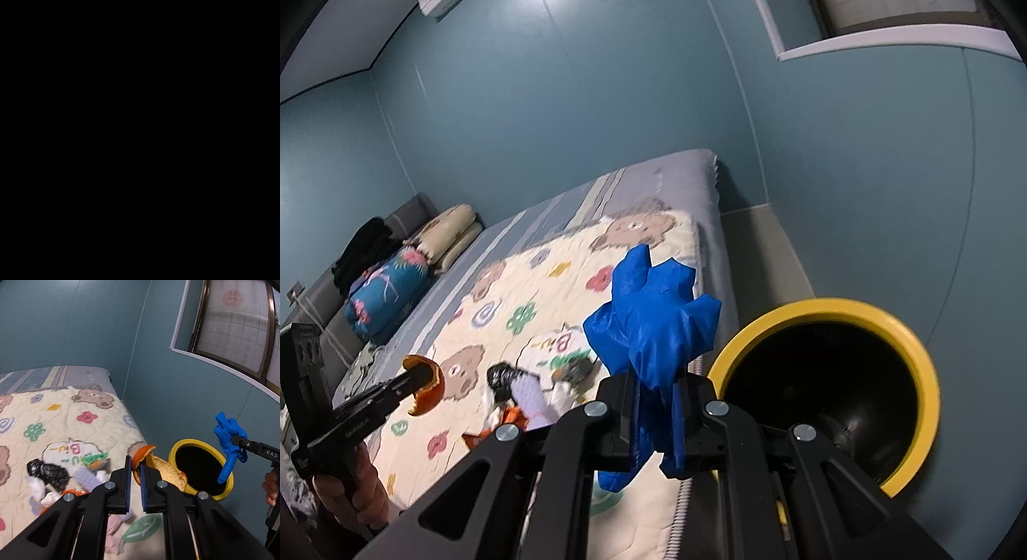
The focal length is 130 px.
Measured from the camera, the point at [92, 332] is 48.8 inches away.
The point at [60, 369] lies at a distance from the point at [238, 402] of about 61.0 inches.
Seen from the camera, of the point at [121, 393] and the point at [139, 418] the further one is the point at [121, 393].
